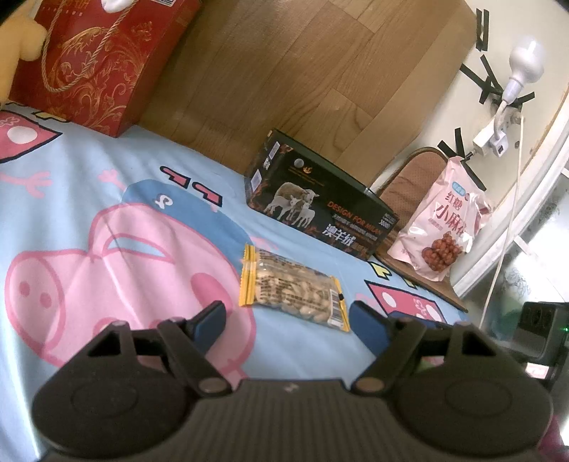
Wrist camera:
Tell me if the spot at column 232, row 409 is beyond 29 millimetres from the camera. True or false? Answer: True.
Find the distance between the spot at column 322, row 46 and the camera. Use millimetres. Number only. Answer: 305
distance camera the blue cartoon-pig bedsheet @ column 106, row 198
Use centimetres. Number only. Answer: 16
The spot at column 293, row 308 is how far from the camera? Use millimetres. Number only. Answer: 189
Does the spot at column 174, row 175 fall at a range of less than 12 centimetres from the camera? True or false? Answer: False.
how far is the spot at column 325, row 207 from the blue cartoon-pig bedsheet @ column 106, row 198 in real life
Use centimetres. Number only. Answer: 24
